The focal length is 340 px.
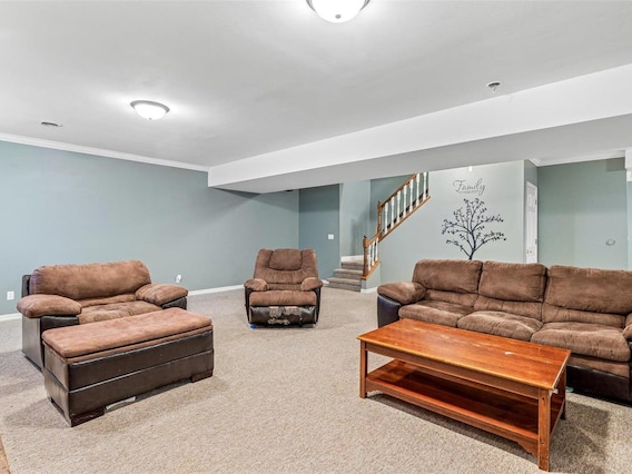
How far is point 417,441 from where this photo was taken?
204 cm

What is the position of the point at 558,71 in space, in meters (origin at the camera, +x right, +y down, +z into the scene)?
(1.97, -1.35, 2.82)

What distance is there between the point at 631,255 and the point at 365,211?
579 centimetres

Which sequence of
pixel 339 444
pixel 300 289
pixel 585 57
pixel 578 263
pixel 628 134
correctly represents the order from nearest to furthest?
pixel 339 444 → pixel 585 57 → pixel 628 134 → pixel 300 289 → pixel 578 263

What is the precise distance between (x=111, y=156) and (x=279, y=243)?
398cm

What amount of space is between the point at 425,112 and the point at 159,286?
11.5 ft

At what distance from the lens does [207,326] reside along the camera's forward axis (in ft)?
9.43

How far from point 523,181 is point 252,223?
5.32 metres

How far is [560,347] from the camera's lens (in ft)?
8.66

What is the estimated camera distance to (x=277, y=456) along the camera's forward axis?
1888mm

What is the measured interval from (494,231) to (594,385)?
379 centimetres

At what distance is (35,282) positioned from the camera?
334 cm

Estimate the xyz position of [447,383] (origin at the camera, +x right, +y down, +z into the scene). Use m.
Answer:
(0.96, 1.06, 2.49)

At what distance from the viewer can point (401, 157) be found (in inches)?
167

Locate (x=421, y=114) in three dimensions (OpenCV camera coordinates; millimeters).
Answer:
(1162, -1361, 3803)

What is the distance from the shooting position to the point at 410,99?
3.40 meters

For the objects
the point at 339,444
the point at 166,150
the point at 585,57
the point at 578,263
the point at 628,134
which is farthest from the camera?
the point at 578,263

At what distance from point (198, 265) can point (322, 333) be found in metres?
3.58

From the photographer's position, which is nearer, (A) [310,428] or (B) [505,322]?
(A) [310,428]

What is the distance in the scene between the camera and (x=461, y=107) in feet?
11.7

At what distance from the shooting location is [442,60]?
8.70ft

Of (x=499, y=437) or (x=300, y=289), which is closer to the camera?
(x=499, y=437)

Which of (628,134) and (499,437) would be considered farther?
(628,134)
